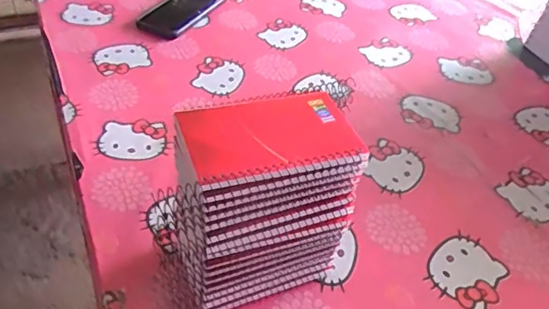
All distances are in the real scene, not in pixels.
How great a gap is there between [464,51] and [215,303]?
60.7 cm

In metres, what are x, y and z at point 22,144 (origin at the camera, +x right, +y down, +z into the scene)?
(-0.747, -0.031, 1.543)

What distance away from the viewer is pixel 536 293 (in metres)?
0.52

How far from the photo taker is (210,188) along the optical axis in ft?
1.18

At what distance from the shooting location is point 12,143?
153.9cm

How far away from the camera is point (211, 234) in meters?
0.39

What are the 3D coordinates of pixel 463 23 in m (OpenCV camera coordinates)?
(0.334, -0.231, 0.915)

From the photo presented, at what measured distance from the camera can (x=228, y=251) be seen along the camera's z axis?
41.6cm

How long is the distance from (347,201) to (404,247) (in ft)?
0.48

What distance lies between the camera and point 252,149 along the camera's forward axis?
0.38m

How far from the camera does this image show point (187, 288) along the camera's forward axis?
43.0cm

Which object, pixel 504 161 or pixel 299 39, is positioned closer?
pixel 504 161

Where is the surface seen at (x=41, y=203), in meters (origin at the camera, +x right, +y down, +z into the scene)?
(-0.690, 0.144, 1.545)

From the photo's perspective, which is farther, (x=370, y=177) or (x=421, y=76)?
(x=421, y=76)

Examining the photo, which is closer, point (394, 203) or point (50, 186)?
point (394, 203)

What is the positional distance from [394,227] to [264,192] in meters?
0.23

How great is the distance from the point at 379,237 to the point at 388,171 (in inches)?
4.12

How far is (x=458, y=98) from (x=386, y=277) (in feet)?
1.15

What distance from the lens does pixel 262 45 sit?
814 mm

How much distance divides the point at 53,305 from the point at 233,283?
1166 mm

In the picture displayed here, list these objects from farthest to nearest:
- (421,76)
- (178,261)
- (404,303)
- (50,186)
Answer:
(50,186) > (421,76) > (404,303) > (178,261)

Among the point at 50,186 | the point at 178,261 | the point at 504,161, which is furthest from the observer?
the point at 50,186

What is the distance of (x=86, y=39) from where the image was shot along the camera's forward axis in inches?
30.94
